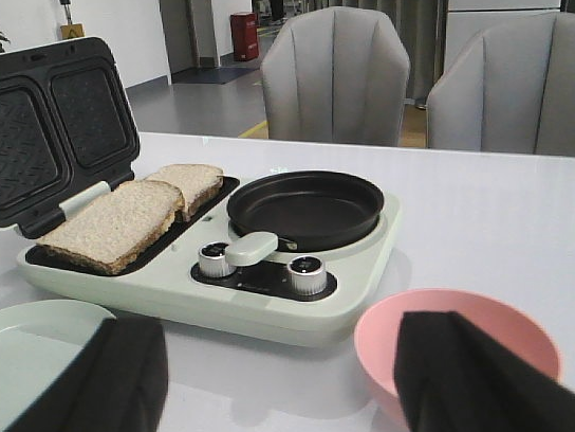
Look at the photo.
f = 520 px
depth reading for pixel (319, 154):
914 mm
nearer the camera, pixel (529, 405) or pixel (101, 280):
pixel (529, 405)
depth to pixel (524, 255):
572 mm
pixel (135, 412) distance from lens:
85 mm
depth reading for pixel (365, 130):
1823 mm
